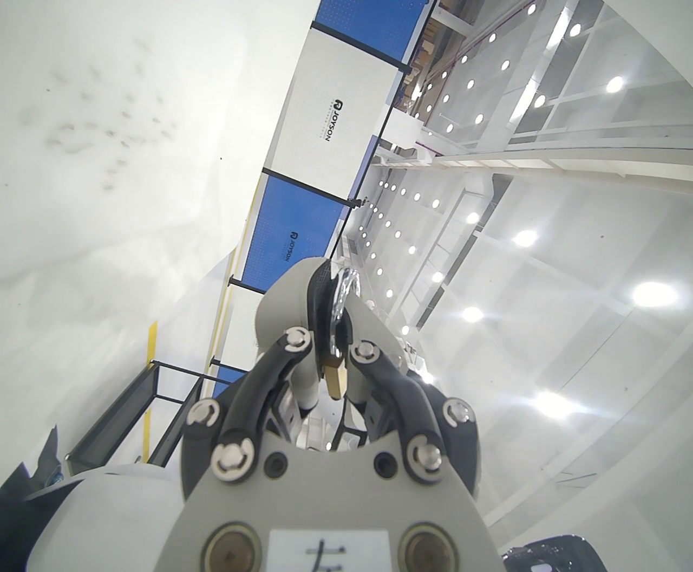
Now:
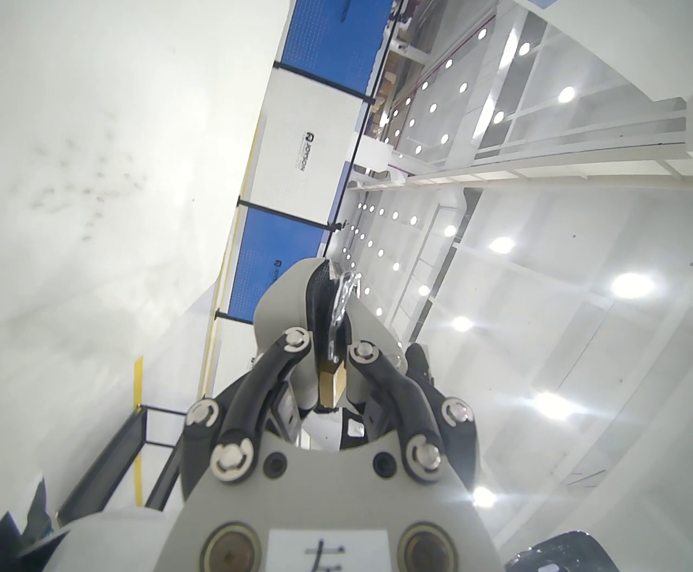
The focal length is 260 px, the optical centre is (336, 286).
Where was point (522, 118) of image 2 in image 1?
[564, 105]
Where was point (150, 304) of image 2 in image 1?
[171, 266]
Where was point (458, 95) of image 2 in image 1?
[499, 72]
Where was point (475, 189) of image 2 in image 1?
[505, 176]
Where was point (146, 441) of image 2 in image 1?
[157, 395]
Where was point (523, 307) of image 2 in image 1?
[538, 305]
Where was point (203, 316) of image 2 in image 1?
[218, 281]
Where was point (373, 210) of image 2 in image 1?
[394, 190]
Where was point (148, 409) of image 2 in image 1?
[160, 365]
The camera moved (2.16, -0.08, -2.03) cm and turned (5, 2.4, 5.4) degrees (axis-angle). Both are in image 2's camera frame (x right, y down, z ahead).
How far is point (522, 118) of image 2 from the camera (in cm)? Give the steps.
In image 1: (564, 105)
Lens distortion: too large to triangulate
Depth by eye ≈ 454.1 cm
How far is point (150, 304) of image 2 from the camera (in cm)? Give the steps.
In image 1: (171, 266)
Lens distortion: small
With the camera's turn undone = (171, 266) rotated by (-5, -2.4, -5.4) degrees = (155, 305)
Parallax in x = 155 − 150 = 5 px, too small to triangulate
Depth by eye ≈ 32.2 cm
